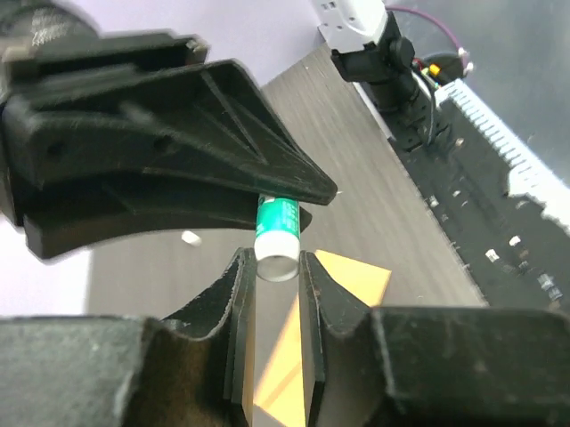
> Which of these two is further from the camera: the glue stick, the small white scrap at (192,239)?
small white scrap
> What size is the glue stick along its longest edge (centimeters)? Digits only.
3.6
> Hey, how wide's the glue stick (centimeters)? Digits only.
1.7
